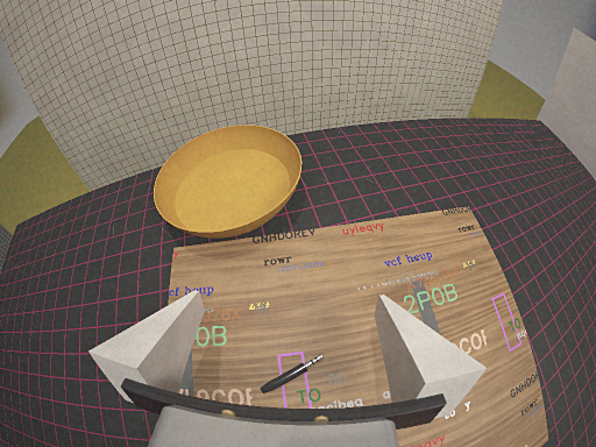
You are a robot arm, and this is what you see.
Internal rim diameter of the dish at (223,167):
15 centimetres
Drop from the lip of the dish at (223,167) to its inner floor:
3 centimetres
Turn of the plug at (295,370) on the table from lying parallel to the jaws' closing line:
33 degrees
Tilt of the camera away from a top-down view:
36 degrees
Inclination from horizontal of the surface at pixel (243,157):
0 degrees
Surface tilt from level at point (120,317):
0 degrees
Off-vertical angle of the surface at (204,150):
29 degrees
